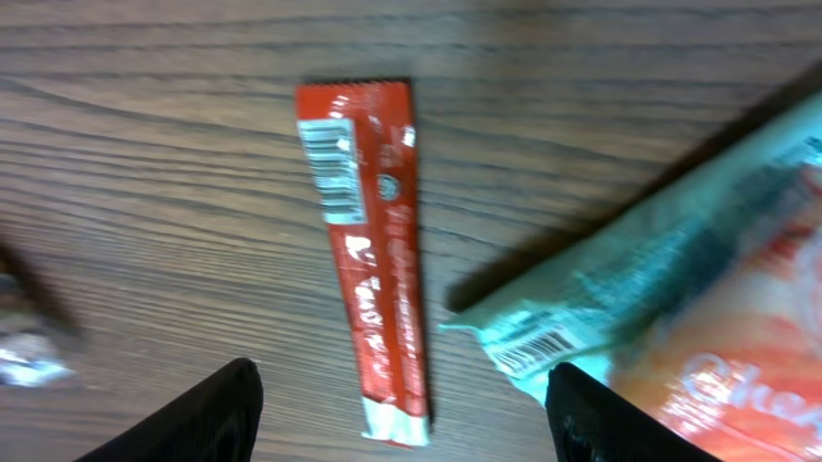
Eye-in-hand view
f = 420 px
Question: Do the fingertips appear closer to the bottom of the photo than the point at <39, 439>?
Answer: no

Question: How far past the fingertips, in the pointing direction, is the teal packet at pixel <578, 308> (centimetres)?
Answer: around 2.6 cm

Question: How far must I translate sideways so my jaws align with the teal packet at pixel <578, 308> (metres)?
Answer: right 0.048 m

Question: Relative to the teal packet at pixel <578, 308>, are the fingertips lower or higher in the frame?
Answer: lower

